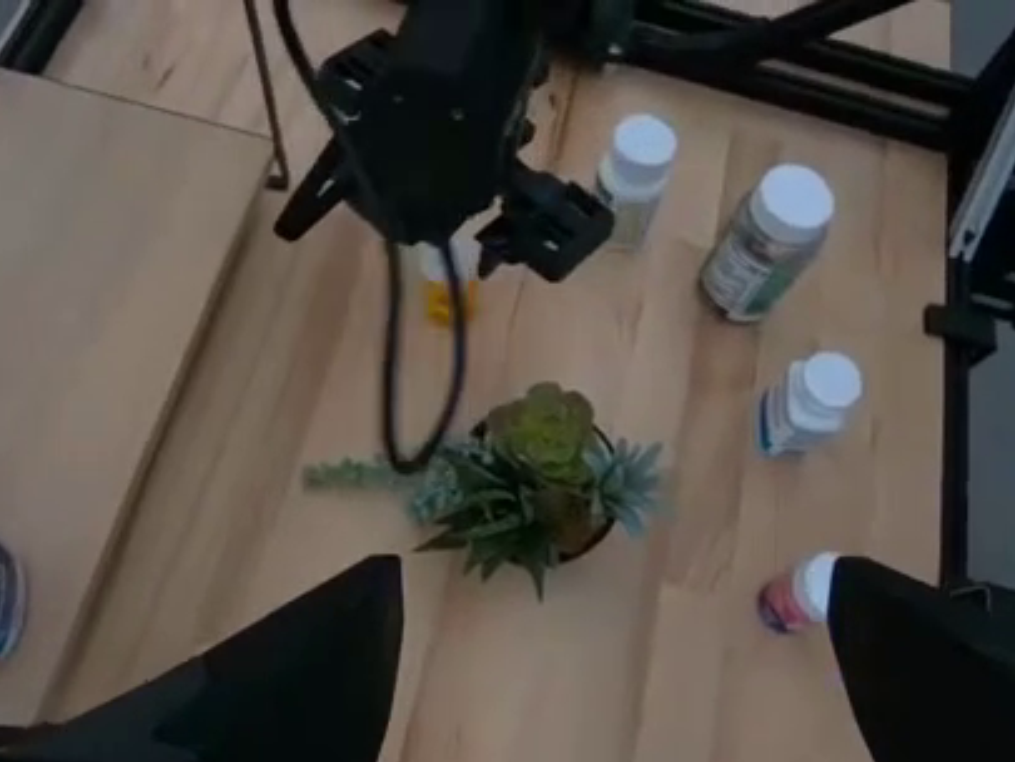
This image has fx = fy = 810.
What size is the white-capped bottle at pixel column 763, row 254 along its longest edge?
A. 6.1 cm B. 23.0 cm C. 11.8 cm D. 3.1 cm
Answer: C. 11.8 cm
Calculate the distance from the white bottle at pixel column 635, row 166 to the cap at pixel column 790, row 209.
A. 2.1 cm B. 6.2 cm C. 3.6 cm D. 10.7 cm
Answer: D. 10.7 cm
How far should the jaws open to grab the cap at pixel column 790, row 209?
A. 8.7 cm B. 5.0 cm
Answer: B. 5.0 cm
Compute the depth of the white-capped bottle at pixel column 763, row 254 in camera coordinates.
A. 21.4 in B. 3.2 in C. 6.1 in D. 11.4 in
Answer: A. 21.4 in
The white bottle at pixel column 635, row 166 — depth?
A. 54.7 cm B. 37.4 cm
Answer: A. 54.7 cm
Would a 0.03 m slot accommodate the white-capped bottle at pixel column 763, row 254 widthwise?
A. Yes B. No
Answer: B. No
